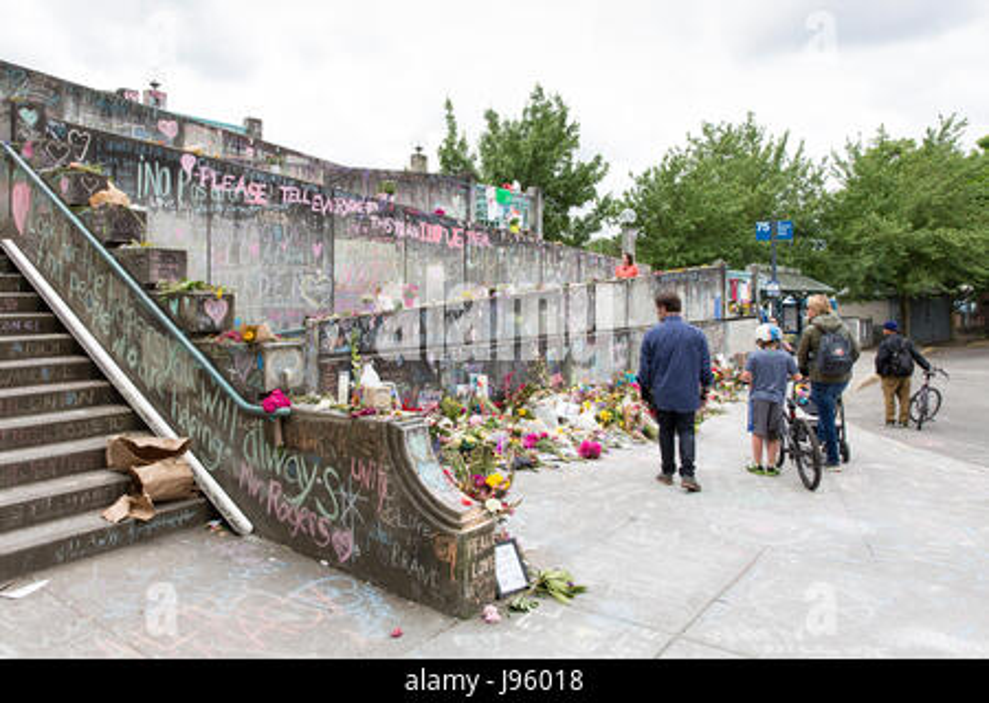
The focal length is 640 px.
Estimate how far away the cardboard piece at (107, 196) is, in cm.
564.5
